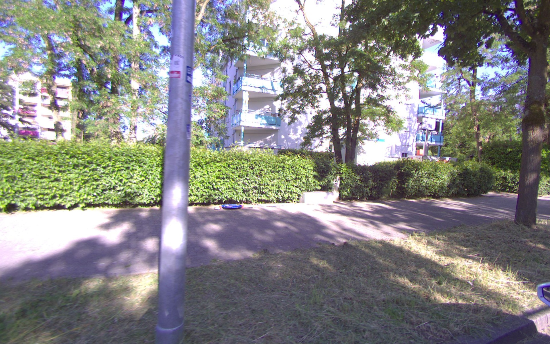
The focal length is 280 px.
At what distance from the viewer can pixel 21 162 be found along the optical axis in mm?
5716

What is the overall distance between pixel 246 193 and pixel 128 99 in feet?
23.9

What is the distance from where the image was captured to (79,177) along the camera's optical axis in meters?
6.11

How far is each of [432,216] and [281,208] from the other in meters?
4.03

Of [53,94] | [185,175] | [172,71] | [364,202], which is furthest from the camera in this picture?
[53,94]

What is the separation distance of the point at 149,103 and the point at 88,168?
5.66 m

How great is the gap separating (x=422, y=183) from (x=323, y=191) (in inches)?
198

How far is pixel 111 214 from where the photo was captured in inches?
236

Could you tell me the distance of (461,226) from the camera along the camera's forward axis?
652cm

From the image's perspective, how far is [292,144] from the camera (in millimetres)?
25324

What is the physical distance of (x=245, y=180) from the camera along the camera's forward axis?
7.98 meters

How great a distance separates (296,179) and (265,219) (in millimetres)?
2777

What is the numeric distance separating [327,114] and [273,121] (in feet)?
31.9

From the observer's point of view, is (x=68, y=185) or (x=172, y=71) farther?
(x=68, y=185)

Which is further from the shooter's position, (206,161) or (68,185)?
(206,161)

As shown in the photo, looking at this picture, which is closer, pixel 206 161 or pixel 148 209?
pixel 148 209

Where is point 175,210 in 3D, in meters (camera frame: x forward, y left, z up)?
(6.68, 2.42, -0.83)

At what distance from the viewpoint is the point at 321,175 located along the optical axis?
9340 mm

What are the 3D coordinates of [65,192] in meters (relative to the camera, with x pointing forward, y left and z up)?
(6.14, 4.61, -0.39)

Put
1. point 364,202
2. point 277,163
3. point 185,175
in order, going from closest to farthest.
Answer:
point 185,175 < point 277,163 < point 364,202

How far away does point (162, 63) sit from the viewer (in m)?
1.83

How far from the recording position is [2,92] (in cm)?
4959

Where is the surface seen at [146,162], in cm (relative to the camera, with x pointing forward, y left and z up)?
(668, 308, 25)
